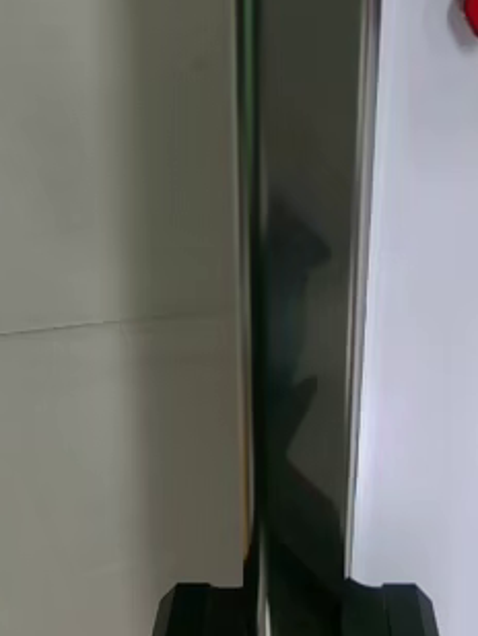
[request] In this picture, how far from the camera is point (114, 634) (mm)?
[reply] 180 mm
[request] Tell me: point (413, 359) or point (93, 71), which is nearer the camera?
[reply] point (93, 71)
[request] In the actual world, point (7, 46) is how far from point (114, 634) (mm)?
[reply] 123 mm
